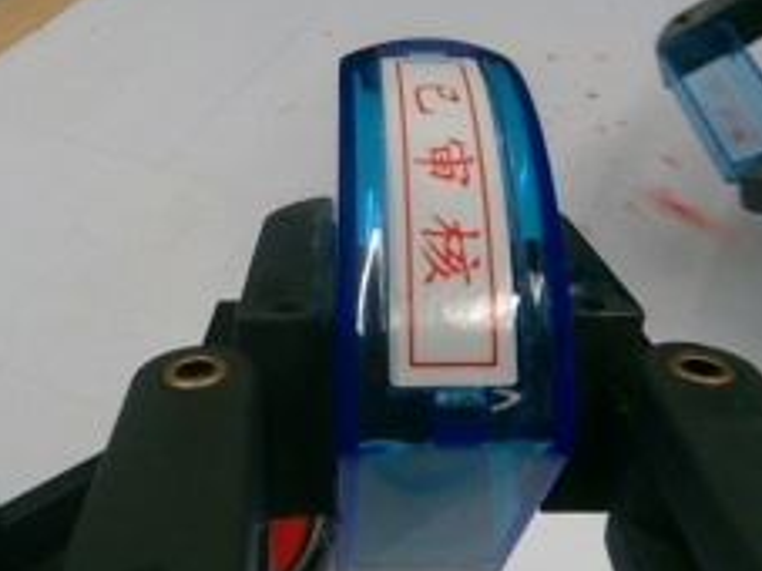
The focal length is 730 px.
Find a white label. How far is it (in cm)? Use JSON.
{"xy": [448, 246], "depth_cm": 7.7}
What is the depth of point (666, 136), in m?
0.338
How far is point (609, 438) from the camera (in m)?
0.084
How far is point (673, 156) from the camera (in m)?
0.329
